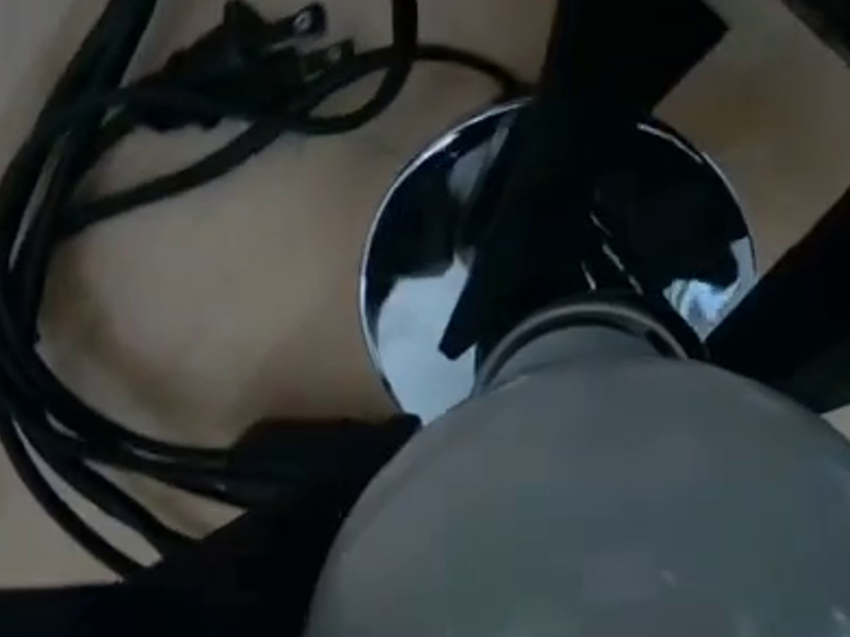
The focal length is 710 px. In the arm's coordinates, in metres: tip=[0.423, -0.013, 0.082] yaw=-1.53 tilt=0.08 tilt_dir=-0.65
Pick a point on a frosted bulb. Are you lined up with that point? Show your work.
Frosted bulb: at (625, 514)
Going straight down, the gripper lands at: (548, 308)
Gap right in the picture ≈ -0.005 m (as if seen from straight overhead; perspective puts the point's pixel right of the landing spot)
Gap up in the picture ≈ 0.020 m (as if seen from straight overhead; perspective puts the point's pixel below the landing spot)
Picture right, in the arm's axes = (cos(yaw), sin(yaw)) = (cos(-1.53), sin(-1.53)) = (0.041, -0.999)
Picture up, in the arm's axes = (-sin(yaw), cos(yaw)) = (0.999, 0.041)
Move = gap right * picture right + gap up * picture up = -0.005 * (0.041, -0.999) + 0.020 * (0.999, 0.041) = (0.020, 0.006) m
New position = tip + move = (0.423, -0.013) + (0.020, 0.006) = (0.443, -0.007) m
Distance to move = sqrt(0.020^2 + 0.006^2) = 0.021 m
Lined up (within 0.02 m)? 0.021 >= 0.02, so no
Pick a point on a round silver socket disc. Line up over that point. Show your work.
Round silver socket disc: at (418, 253)
Going straight down, the gripper lands at: (548, 308)
Gap right in the picture ≈ -0.031 m
Gap up in the picture ≈ 0.015 m
Picture right, in the arm's axes = (cos(yaw), sin(yaw)) = (cos(-1.53), sin(-1.53)) = (0.041, -0.999)
Picture up, in the arm's axes = (-sin(yaw), cos(yaw)) = (0.999, 0.041)
Move = gap right * picture right + gap up * picture up = -0.031 * (0.041, -0.999) + 0.015 * (0.999, 0.041) = (0.014, 0.032) m
New position = tip + move = (0.423, -0.013) + (0.014, 0.032) = (0.437, 0.019) m
Distance to move = sqrt(0.014^2 + 0.032^2) = 0.035 m
Lined up before the move (within 0.02 m)? 0.035 >= 0.02, so no
